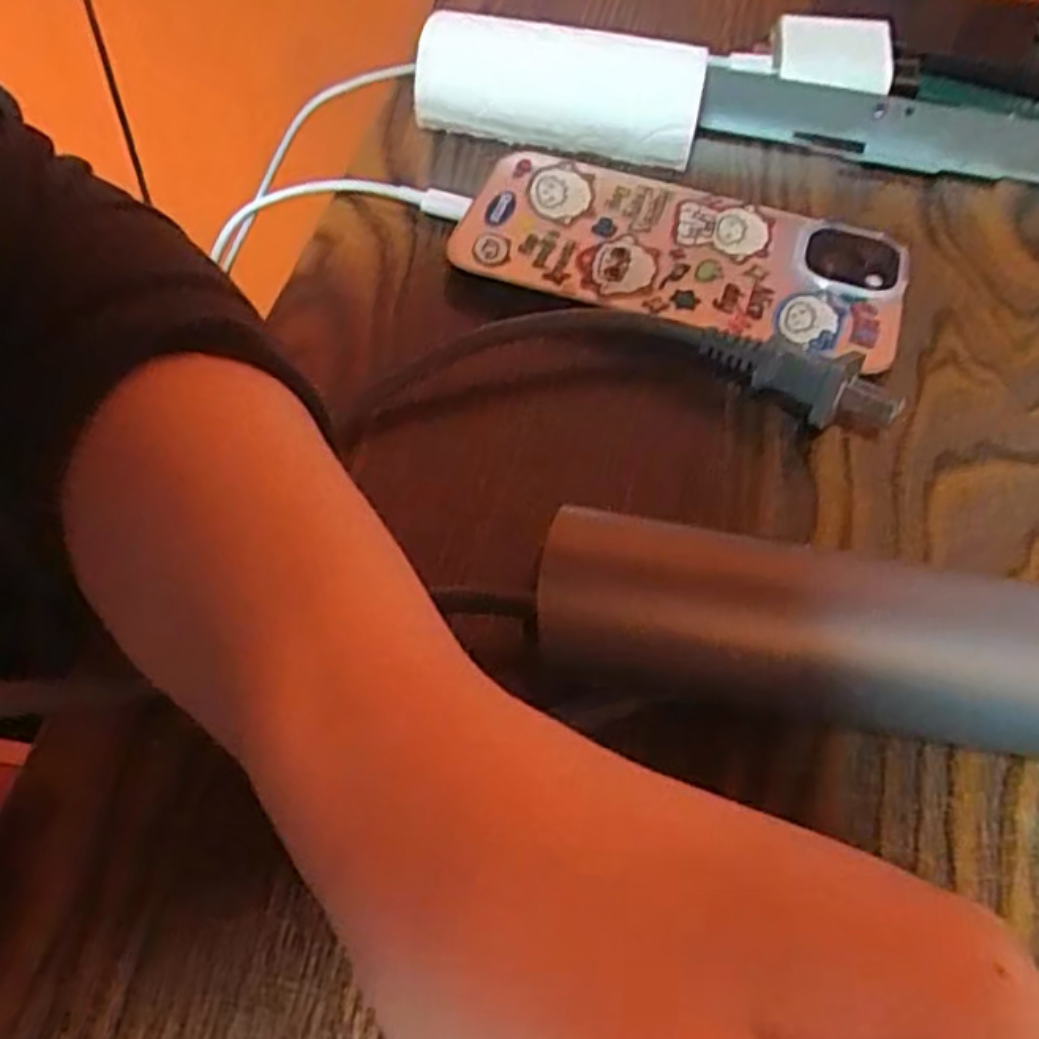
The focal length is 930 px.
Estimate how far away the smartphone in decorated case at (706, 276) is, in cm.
28.6
